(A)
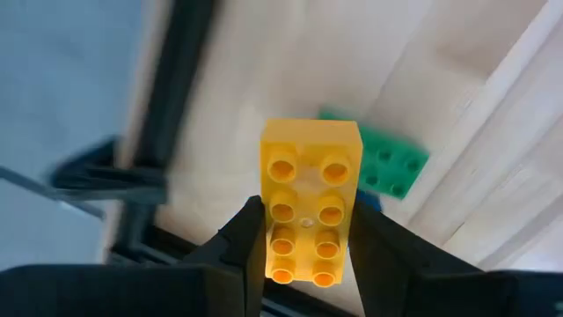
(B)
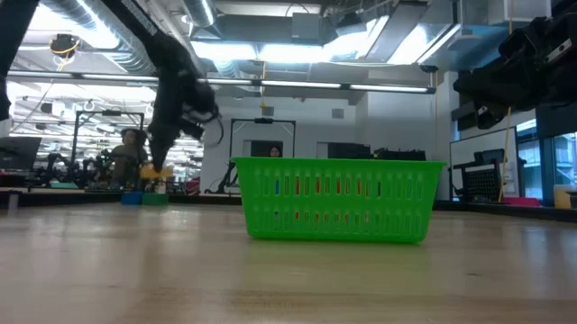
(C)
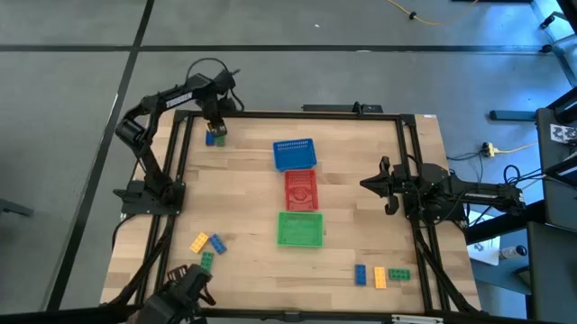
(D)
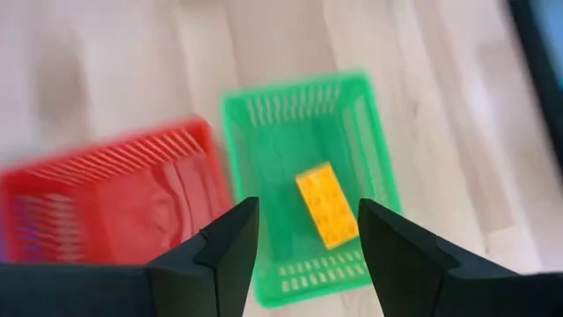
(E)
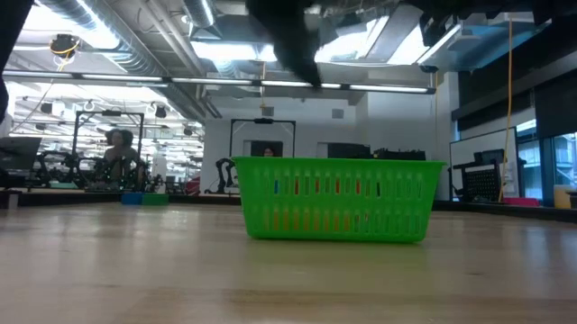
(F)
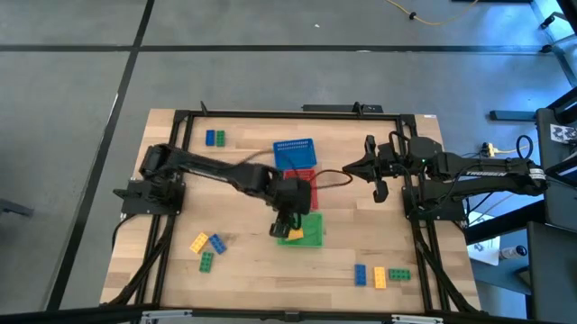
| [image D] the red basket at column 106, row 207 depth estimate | 251 mm. |
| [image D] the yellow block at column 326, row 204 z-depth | 243 mm. |
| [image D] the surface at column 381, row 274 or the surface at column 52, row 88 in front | The surface at column 381, row 274. |
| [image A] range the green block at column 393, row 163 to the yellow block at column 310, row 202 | 80 mm. |
